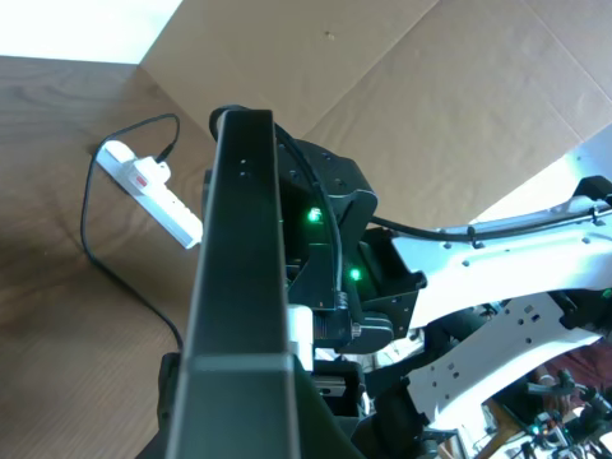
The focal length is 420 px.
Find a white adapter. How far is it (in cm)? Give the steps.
Location: (140, 174)
Opposite edges: (140, 204), (170, 173)
Apparent span = √((170 − 140)² + (204 − 173)²) = 43 px
Physical span ≈ 6.6 cm
Depth = focal length × physical span / apparent span = 420 × 6.6 / 43 = 64.5 cm
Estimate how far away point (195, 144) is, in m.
0.942
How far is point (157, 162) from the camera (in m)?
0.642
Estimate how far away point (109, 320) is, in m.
0.452
